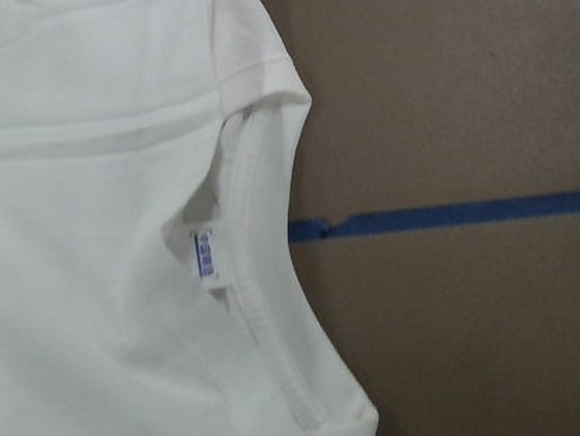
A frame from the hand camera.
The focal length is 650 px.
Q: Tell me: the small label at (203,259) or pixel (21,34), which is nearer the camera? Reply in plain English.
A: Between the small label at (203,259) and pixel (21,34), the one more in the foreground is the small label at (203,259).
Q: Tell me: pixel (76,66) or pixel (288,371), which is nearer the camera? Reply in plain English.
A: Between pixel (76,66) and pixel (288,371), the one more in the foreground is pixel (288,371).
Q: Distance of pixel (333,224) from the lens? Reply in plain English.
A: From the lens, pixel (333,224) is about 28.6 cm away.
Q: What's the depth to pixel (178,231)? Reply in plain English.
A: In camera coordinates, pixel (178,231) has a depth of 29.6 cm.
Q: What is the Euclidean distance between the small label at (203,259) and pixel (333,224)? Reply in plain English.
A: The real-world distance between the small label at (203,259) and pixel (333,224) is approximately 5.9 cm.
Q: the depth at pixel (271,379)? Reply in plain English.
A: The distance from the camera to pixel (271,379) is 26.7 cm.
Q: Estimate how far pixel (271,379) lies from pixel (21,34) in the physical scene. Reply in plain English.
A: The distance from pixel (21,34) to pixel (271,379) is 23.2 cm.
